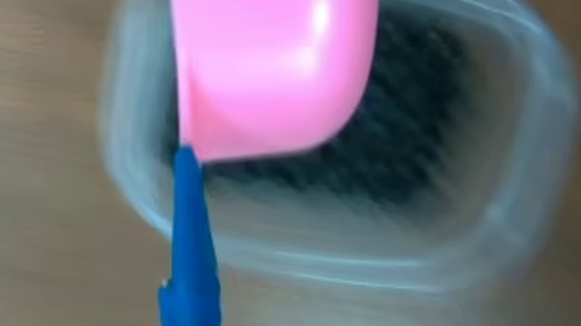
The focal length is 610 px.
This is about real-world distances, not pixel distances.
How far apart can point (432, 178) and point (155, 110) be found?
14.4 cm

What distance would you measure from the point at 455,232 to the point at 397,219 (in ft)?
0.111

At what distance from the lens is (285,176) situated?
0.303m

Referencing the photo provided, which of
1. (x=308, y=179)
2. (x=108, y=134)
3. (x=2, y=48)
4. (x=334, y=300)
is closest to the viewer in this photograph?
(x=2, y=48)

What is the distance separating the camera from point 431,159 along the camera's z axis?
31.9 centimetres

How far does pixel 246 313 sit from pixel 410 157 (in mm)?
116

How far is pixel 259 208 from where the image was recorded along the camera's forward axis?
30.6cm

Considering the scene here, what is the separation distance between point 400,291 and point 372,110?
10.2 cm

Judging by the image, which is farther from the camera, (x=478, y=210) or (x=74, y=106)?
(x=478, y=210)

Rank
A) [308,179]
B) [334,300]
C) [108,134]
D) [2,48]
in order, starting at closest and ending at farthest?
[2,48] → [108,134] → [308,179] → [334,300]

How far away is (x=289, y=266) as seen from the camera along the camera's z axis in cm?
32.0

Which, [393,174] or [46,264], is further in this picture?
[393,174]

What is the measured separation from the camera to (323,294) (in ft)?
1.080

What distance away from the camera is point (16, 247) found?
0.284 m

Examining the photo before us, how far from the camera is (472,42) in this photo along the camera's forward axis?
0.304m

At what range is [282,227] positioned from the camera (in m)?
0.312

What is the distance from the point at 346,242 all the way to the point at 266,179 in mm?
55

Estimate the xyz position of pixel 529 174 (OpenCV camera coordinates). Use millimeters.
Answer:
(121, 6, 334)

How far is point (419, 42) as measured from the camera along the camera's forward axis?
0.298 m

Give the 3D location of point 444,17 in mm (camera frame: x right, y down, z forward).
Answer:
(71, -69, 297)

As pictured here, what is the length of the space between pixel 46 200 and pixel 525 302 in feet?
0.862

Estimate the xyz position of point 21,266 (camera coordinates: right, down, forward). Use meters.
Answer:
(-0.132, 0.051, 0.287)

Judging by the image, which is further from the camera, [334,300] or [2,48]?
[334,300]
